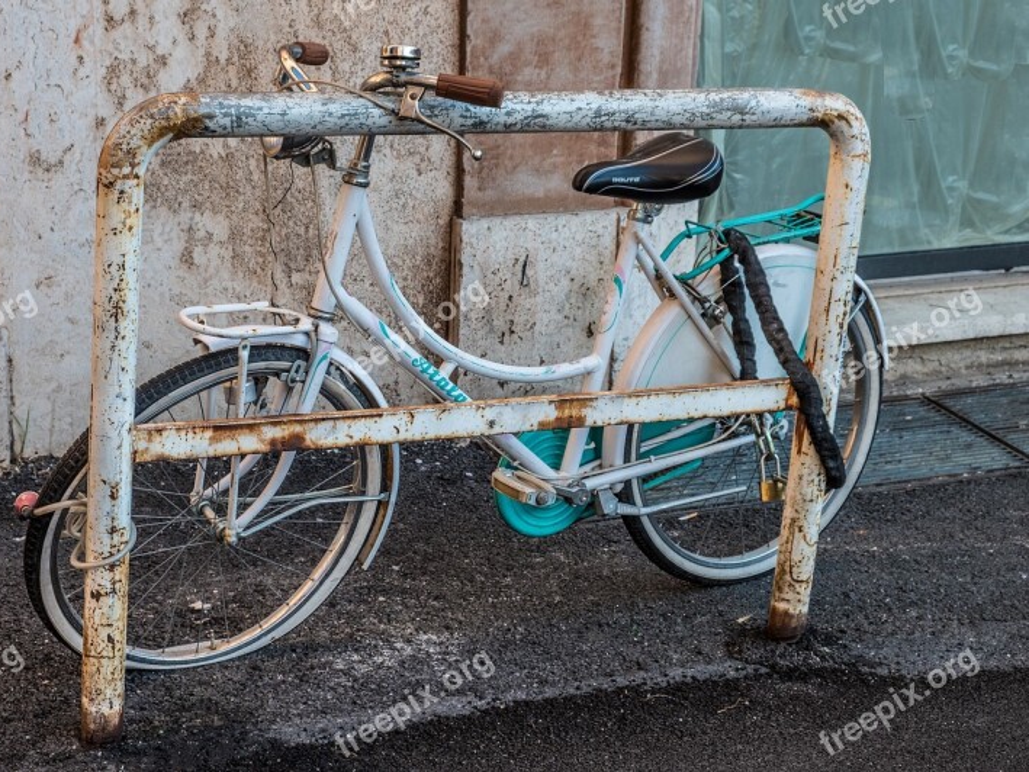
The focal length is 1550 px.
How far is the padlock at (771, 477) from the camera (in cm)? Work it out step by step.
Edges: (772, 447), (772, 502)
Physical size ≈ 14.4 cm
Apparent size = 502 - 447 = 55 px
Distance from the camera = focal length × physical size / apparent size = 1550 × 14.4 / 55 = 405.8 cm
